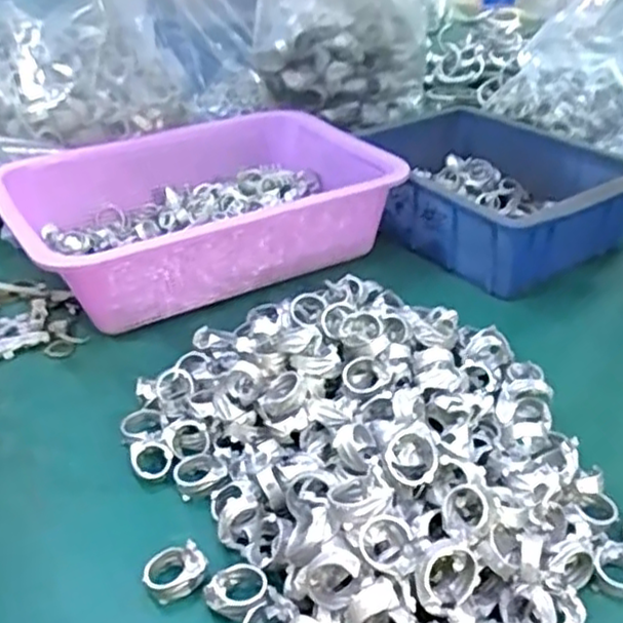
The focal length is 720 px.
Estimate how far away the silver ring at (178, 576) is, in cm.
35.5
